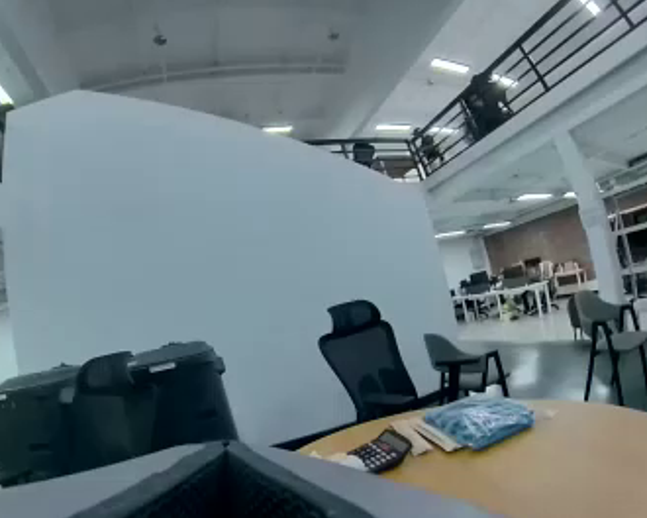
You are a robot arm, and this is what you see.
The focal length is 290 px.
What's the distance from my viewpoint to the point at <365, 218>, in meters? Answer: 2.67m
what is distance of the point at <79, 381> to the camera
Answer in meters. Answer: 0.90m
Say which is more distant from the camera: the point at <146, 269> or the point at <467, 287>. Answer: the point at <467, 287>
Check: the point at <291, 122> nearer than 10m to camera? (Y/N) Answer: Y
How far from the camera would you say the point at <191, 232> is, in meters? Answer: 2.06m
Please estimate how far the point at <467, 287> lies from the point at <291, 122>. Answer in meters. Answer: 4.98m
Is the point at <134, 208> less than 3m from the camera? (Y/N) Answer: Y
